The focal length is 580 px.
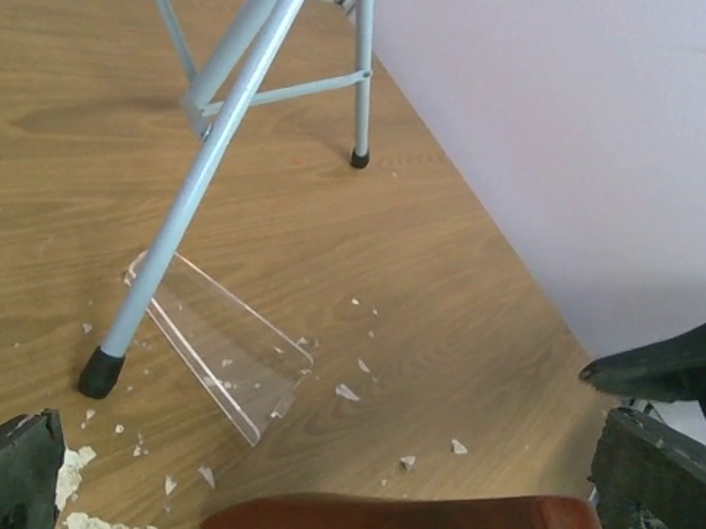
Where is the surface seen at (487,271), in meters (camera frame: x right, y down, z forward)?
(0.160, 0.007, 0.697)

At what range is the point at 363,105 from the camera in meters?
0.53

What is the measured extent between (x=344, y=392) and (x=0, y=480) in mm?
373

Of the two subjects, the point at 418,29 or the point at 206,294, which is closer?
the point at 206,294

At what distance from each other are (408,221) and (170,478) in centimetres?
39.5

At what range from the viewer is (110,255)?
0.37m

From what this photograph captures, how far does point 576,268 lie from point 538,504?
0.63 m

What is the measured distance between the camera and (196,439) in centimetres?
34.3

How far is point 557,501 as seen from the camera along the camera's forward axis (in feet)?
0.66

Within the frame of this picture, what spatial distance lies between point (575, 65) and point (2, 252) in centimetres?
68.0

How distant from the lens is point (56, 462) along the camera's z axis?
93mm

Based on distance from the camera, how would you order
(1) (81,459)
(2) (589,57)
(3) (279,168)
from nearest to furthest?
(1) (81,459), (3) (279,168), (2) (589,57)

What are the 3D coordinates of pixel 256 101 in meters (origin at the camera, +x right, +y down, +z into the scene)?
(-0.077, -0.129, 0.446)

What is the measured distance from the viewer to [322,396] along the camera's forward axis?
0.42 metres

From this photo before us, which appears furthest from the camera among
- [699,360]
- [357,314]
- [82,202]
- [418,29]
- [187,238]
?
[418,29]

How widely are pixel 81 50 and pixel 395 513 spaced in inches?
16.65

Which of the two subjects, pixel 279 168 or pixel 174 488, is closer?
pixel 174 488

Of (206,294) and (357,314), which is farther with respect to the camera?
(357,314)

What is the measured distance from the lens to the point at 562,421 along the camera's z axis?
2.050 ft

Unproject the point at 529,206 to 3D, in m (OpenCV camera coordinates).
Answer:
(0.241, -0.080, 0.796)

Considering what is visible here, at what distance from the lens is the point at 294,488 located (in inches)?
14.56

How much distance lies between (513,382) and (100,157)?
1.470ft

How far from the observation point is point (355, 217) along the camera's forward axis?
0.58 m
